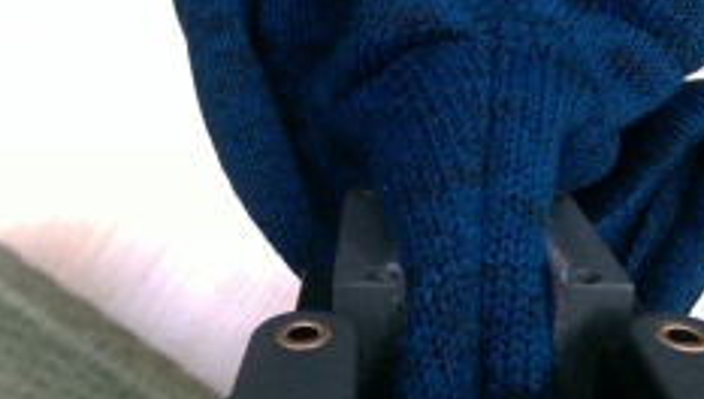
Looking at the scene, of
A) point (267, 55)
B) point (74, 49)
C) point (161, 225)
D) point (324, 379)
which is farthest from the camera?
point (74, 49)

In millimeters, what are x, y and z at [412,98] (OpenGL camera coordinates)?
(9, 15, -95)

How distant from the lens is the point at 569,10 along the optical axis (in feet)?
0.366

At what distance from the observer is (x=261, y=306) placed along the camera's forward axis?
14.83 inches

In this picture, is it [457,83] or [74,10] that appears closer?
[457,83]

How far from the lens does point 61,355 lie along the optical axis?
0.364m

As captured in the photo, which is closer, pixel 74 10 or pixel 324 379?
pixel 324 379

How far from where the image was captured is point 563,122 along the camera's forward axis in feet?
0.308

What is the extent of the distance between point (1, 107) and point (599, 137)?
41.5 cm

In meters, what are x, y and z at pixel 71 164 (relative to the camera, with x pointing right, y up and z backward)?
(-0.170, 0.021, -0.411)

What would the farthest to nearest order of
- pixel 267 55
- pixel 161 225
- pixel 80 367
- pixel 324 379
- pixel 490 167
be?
pixel 161 225, pixel 80 367, pixel 267 55, pixel 490 167, pixel 324 379

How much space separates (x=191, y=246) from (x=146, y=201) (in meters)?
0.041

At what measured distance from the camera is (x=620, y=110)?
0.111 m

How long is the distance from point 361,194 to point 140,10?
388 mm

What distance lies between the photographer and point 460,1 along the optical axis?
0.106 metres

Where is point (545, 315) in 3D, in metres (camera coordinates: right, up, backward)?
(0.024, -0.014, -0.080)

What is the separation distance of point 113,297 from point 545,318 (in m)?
0.343

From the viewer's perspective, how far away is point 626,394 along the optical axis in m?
0.071

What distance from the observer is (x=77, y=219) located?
398 millimetres

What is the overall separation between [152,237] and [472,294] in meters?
0.339

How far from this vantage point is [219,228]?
1.290 feet

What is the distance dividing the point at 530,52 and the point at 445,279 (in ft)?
0.130

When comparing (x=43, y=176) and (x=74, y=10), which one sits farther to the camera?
(x=74, y=10)
